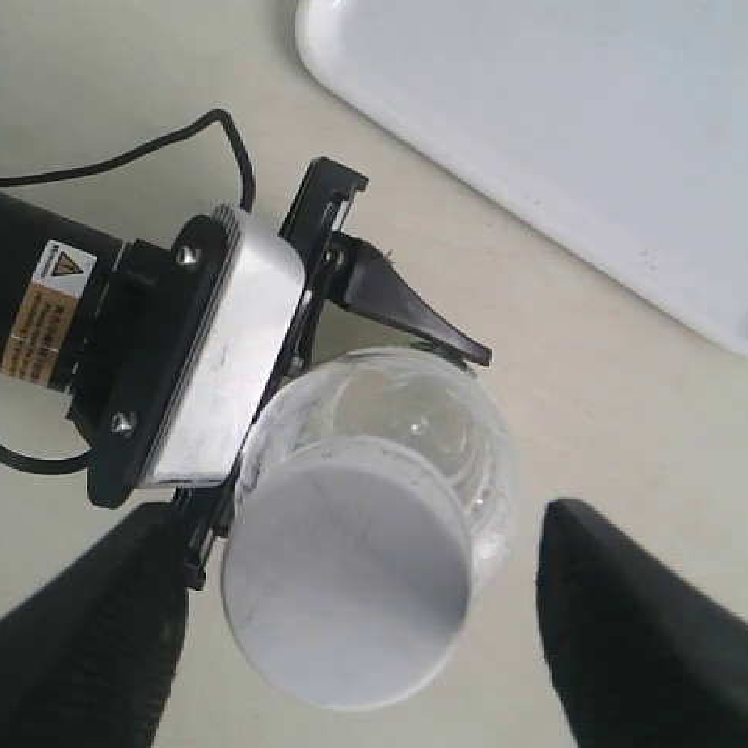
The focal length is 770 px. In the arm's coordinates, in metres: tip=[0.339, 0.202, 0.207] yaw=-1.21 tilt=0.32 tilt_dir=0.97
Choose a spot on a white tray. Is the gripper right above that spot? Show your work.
White tray: at (675, 139)
Spot straight below the gripper: (366, 560)
Error right in the picture ≈ 0.091 m
Error up in the picture ≈ 0.103 m
Picture right, in the arm's axes = (cos(yaw), sin(yaw)) = (cos(-1.21), sin(-1.21)) = (0.353, -0.936)
Picture up, in the arm's axes = (-sin(yaw), cos(yaw)) = (0.936, 0.353)
Move = error right × picture right + error up × picture up = 0.091 × (0.353, -0.936) + 0.103 × (0.936, 0.353) = (0.129, -0.049) m
Target = tip + move = (0.339, 0.202) + (0.129, -0.049) = (0.468, 0.153) m
Distance to move = √(0.129² + (-0.049)²) = 0.138 m
Lined up (within 0.02 m)? 0.138 ≥ 0.02, so no
